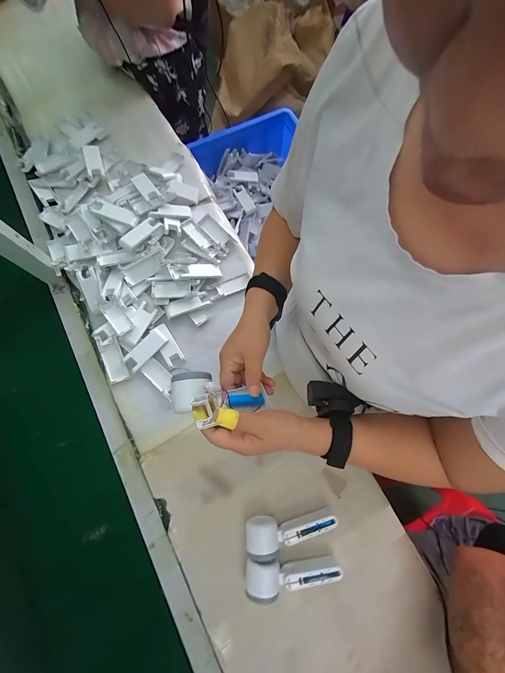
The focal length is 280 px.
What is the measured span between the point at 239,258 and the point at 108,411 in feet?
1.483

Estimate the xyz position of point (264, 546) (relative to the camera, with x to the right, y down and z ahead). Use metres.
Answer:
(0.021, 0.369, 0.485)

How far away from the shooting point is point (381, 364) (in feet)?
0.799

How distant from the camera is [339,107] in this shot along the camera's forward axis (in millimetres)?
223

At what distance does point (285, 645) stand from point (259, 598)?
126 millimetres

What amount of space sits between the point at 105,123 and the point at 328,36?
1337mm

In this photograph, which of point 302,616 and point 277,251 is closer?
point 277,251

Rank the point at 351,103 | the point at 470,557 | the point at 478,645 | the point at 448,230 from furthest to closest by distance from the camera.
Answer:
1. the point at 470,557
2. the point at 478,645
3. the point at 351,103
4. the point at 448,230

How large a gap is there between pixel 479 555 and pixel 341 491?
22.2 centimetres

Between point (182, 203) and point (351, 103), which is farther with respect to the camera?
point (182, 203)

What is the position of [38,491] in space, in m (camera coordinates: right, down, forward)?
(-0.408, 0.296, 0.527)

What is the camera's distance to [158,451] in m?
0.560

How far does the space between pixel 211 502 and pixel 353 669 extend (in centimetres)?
36.6

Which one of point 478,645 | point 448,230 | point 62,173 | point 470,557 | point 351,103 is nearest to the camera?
point 448,230

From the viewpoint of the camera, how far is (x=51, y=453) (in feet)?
1.801

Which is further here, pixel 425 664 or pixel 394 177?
pixel 425 664

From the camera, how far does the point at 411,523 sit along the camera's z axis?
2.655 ft

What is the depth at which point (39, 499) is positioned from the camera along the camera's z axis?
52.5cm

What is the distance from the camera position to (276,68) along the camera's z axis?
122.1 centimetres

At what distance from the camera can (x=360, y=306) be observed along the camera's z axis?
9.80 inches

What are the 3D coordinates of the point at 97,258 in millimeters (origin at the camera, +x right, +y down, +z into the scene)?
(-346, -174, 618)

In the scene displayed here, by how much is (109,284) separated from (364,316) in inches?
21.59

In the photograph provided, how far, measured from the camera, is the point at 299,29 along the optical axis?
4.224 feet
